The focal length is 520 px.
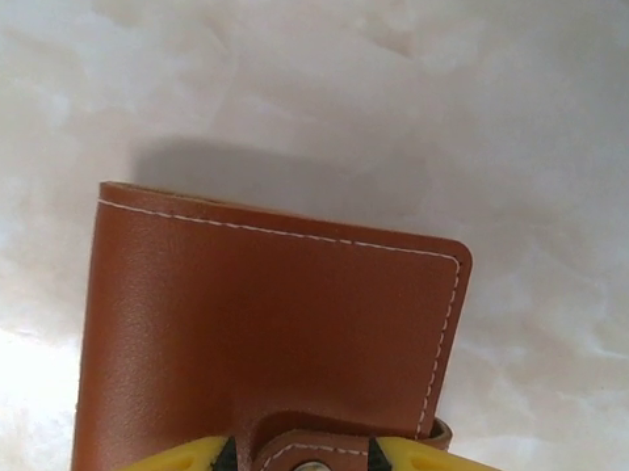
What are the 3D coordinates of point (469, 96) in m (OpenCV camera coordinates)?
(0.034, -0.030, 0.115)

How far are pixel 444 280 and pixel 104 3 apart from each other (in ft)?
0.28

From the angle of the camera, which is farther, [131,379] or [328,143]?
[328,143]

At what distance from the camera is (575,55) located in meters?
0.12

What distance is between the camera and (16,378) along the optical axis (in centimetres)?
11.1

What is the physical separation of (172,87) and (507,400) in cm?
10.8

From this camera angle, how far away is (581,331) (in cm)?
12.8

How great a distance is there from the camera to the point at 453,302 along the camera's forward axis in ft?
0.32

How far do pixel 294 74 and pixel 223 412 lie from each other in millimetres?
69

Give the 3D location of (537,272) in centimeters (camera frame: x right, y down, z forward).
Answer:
(5.3, 0.9, 12.4)

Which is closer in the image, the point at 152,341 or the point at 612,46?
the point at 152,341

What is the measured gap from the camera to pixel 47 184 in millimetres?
106

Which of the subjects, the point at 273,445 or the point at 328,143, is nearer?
the point at 273,445

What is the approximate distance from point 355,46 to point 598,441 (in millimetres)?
118

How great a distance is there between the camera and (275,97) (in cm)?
11.0

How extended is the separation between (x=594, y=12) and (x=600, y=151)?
3.0 centimetres

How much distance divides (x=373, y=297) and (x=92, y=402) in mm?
55

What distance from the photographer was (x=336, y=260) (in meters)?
0.09

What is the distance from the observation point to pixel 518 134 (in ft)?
0.39

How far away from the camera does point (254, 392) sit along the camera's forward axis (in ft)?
0.30

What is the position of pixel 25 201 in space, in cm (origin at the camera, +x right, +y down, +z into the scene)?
(-6.0, -0.7, 10.6)
